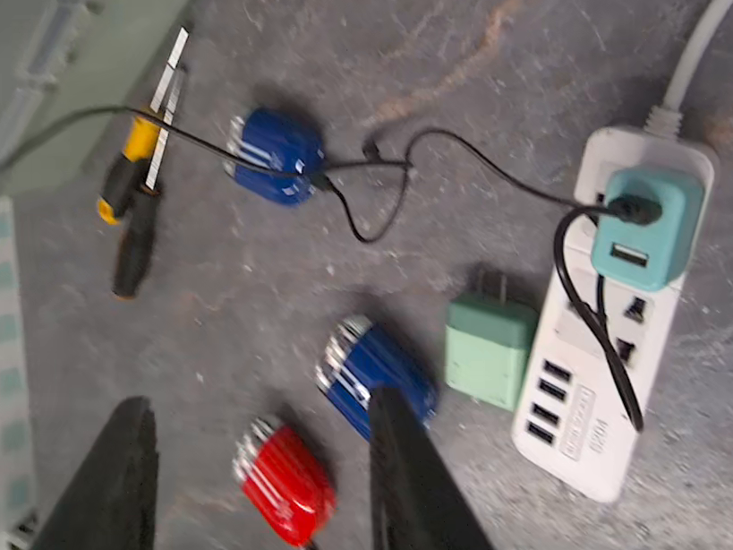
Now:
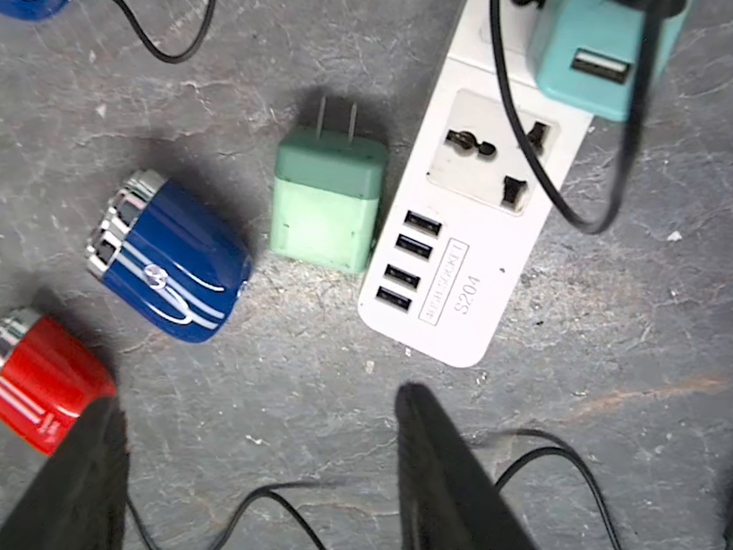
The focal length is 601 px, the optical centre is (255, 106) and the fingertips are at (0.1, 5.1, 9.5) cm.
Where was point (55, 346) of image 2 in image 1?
[292, 450]
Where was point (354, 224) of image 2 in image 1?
[507, 368]
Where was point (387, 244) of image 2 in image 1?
[532, 386]
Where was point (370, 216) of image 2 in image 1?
[519, 362]
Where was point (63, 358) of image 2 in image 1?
[298, 461]
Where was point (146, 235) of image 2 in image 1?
[357, 363]
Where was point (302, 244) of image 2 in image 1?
[468, 381]
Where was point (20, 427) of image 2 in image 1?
[266, 512]
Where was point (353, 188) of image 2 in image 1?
[504, 339]
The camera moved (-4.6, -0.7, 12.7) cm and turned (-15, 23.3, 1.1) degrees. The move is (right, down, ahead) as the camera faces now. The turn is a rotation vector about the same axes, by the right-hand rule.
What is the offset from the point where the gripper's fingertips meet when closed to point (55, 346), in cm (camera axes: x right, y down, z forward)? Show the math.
Same point in image 1: (292, 450)
Lens distortion: small, but non-square pixels can throw off triangulation
Depth by eye: about 30.4 cm
Right of the camera: about -10.1 cm
Down from the camera: about 11.3 cm
From the fingertips = (right, down, depth) - fingertips = (-10.1, 11.3, 30.4) - (0.1, 5.1, 9.5) = (-10.2, 6.2, 20.9) cm
Would the fingertips close on that exact spot? no
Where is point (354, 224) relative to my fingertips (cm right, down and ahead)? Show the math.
Same point in image 1: (507, 368)
Lens distortion: small
Without the rotation = (507, 368) rotated by (15, -23.3, -1.1) degrees = (243, 180)
Shift in x = 243 - 354 = -111 px
Pixels from centre = 243 - 255 = -12 px
Depth = (focal length * move right - pixels from centre * move ahead) / shift = (601 * (-4.6) - (-12) * 12.7) / (-111) = (-2764.6 - (-152.4)) / (-111) = -2612.2 / (-111) = 23.5 cm
Right of the camera: about 3.9 cm
Down from the camera: about 4.3 cm
From the fingertips = (right, down, depth) - fingertips = (3.9, 4.3, 23.5) - (0.1, 5.1, 9.5) = (3.8, -0.8, 14.0) cm
Would the fingertips close on that exact spot? no
